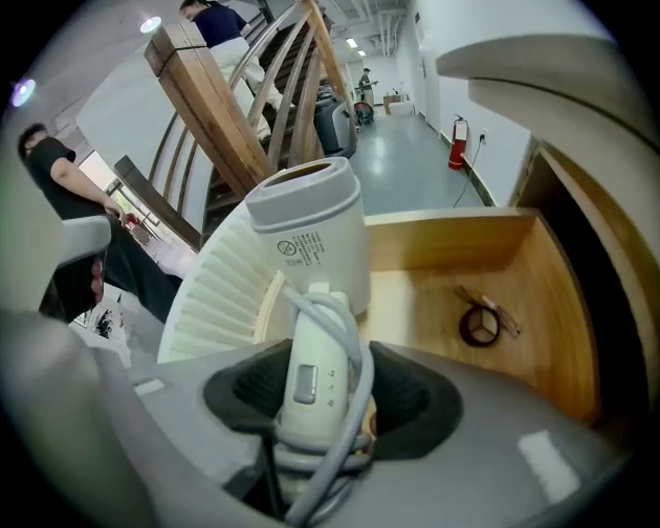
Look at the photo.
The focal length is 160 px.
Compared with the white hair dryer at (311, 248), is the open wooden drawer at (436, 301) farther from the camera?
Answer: Yes.
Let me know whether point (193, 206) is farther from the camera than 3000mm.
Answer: No.
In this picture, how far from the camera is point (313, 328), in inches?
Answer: Maybe 3in.
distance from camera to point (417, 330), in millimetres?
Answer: Approximately 178mm.
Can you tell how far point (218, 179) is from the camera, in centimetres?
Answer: About 145cm.
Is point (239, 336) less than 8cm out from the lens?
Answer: No.
